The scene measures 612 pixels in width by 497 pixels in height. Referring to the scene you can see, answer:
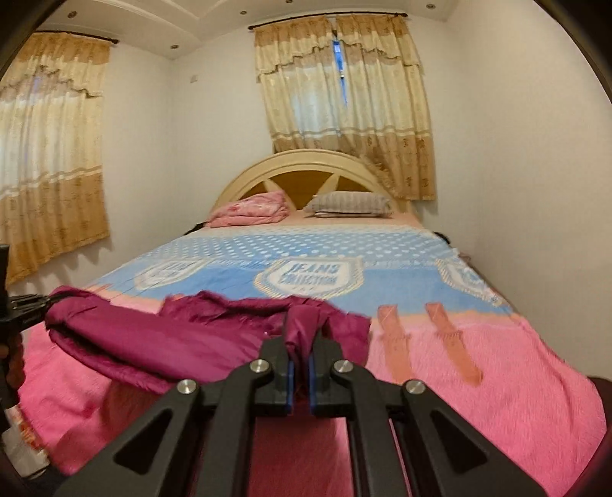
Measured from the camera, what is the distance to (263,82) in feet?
5.431

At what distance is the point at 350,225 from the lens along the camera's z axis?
137.7 cm

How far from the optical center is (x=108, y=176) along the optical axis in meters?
1.400

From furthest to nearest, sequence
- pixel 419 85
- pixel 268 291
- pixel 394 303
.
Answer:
pixel 419 85 → pixel 268 291 → pixel 394 303

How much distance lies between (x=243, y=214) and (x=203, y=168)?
0.959 meters

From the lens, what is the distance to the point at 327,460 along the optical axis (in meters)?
0.190

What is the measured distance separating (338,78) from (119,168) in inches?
80.90

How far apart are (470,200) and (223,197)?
7.535ft

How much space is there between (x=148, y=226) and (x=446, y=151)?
2839mm

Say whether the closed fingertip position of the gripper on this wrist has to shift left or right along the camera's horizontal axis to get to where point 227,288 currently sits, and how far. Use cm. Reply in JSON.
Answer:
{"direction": "left", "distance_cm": 21.4}

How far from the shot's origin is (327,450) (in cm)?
20.3

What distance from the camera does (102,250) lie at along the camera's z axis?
4.743ft

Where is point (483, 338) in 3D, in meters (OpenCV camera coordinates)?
(0.372, 0.155, 0.345)

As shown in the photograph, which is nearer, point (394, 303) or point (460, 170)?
point (394, 303)

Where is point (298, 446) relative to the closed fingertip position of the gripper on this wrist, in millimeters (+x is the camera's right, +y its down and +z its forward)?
(-1, 181, 83)

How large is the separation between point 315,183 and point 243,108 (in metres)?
1.033

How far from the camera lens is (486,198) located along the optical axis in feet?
4.702

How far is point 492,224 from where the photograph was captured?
139.7 centimetres

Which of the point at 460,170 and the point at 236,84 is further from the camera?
the point at 236,84

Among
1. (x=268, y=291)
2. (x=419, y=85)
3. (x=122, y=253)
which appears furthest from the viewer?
(x=122, y=253)

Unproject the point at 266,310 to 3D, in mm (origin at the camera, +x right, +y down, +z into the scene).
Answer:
(-68, 104, 484)

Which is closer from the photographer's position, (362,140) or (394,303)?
(394,303)

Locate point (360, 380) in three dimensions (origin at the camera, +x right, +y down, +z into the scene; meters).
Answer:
(0.021, 0.040, 0.070)

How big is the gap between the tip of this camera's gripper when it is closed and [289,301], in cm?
38.1

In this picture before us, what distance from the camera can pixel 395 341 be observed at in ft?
1.301

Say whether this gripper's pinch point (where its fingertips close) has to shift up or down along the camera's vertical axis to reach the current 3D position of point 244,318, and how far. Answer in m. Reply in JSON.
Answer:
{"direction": "down", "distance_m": 0.083}

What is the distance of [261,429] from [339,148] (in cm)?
194.9
